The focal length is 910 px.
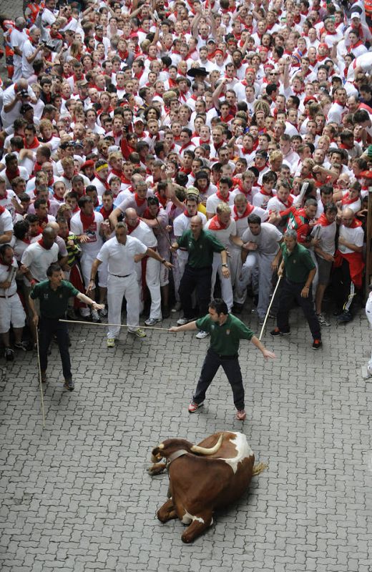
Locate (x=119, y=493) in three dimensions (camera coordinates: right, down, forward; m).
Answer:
(-0.70, 2.18, 9.60)

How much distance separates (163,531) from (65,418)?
2296 mm

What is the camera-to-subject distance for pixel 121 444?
10.4 meters

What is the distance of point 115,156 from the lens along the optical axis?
44.3 ft

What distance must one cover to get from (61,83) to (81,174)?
3893mm

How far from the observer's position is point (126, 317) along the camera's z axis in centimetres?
1267

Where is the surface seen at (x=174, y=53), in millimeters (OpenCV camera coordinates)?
(-231, -4827, 19016)

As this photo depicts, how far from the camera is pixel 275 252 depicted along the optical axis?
12562 millimetres

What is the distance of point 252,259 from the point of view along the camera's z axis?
1271 cm

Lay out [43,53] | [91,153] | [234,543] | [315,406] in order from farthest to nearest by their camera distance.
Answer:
[43,53], [91,153], [315,406], [234,543]

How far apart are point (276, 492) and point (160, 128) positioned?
301 inches

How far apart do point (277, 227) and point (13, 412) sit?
176 inches

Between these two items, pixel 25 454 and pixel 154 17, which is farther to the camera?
pixel 154 17

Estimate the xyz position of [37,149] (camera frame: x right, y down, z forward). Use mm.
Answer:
(-2222, -2040, 13688)

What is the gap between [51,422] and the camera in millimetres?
10773

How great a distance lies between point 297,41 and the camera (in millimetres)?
19000

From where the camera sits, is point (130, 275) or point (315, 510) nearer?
point (315, 510)

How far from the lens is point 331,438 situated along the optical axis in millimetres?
10359

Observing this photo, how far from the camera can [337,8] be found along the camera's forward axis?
68.1ft

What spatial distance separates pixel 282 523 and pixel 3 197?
583 cm

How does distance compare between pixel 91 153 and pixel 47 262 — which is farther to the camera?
pixel 91 153

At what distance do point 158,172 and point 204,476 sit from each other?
545cm

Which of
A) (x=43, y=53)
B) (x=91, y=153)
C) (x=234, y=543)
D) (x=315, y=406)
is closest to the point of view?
(x=234, y=543)
